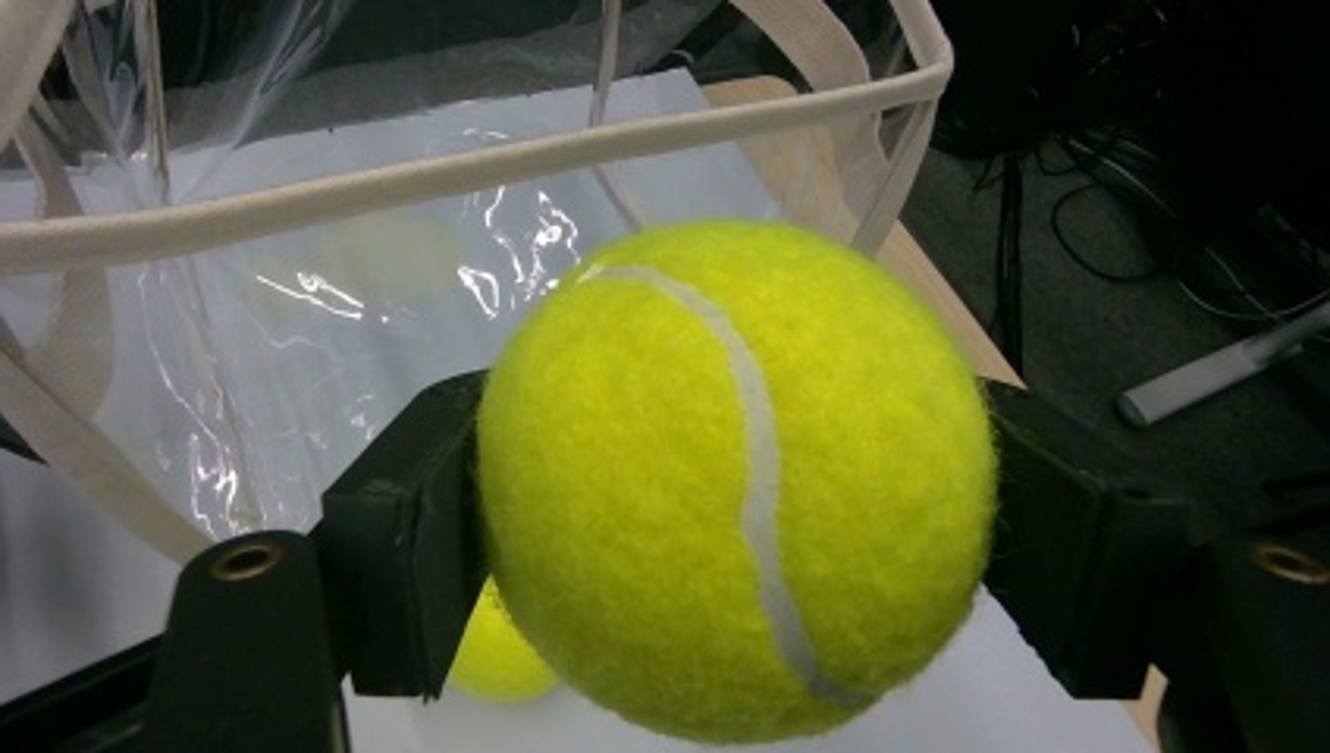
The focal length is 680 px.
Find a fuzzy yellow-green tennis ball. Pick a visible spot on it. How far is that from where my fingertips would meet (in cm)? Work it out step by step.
Where the fingertips would meet: at (717, 415), depth ≈ 11.2 cm
Fuzzy yellow-green tennis ball: at (741, 465), depth ≈ 6.5 cm
Forward = object depth - fingertip depth = 6.5 - 11.2 = -4.7 cm
Right of the fingertips ≈ -0.1 cm
Down from the fingertips ≈ 0.2 cm
Total distance = √(forward² + right² + down²) = √((-4.7)² + (-0.1)² + 0.2²) = 4.7 cm
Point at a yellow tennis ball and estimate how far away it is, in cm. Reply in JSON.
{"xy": [500, 672], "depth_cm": 23.6}
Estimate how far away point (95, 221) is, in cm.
11.0
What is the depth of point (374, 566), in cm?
6.7
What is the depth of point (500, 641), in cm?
23.3
